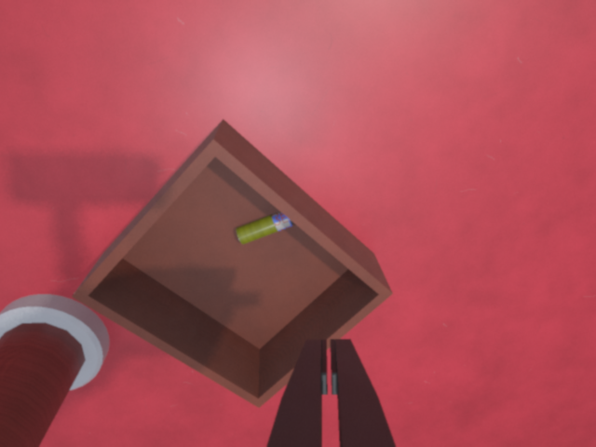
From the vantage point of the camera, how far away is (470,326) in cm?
40.2

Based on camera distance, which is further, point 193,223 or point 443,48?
point 193,223

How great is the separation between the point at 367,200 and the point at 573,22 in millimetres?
193

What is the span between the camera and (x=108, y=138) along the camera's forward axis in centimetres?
30.7

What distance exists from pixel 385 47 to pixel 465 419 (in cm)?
39.4

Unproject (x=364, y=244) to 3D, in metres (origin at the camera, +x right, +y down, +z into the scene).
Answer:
(0.057, 0.018, 0.356)

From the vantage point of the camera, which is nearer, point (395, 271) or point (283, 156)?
point (283, 156)

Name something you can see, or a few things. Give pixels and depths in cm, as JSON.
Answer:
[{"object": "battery", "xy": [263, 227], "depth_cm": 32.5}, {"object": "bin", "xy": [228, 281], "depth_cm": 36.0}]

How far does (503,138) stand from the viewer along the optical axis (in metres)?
0.324

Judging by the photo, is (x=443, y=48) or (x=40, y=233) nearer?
(x=443, y=48)

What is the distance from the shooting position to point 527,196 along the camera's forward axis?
13.64 inches

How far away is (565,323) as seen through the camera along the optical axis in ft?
1.340

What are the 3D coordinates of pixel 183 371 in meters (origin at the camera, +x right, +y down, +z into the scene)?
(-0.105, 0.137, 0.401)

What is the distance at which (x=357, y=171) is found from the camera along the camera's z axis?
329 millimetres

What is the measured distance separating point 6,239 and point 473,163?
36.6cm

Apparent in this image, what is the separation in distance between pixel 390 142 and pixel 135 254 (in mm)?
218

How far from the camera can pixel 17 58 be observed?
11.13 inches

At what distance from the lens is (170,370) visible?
399 mm
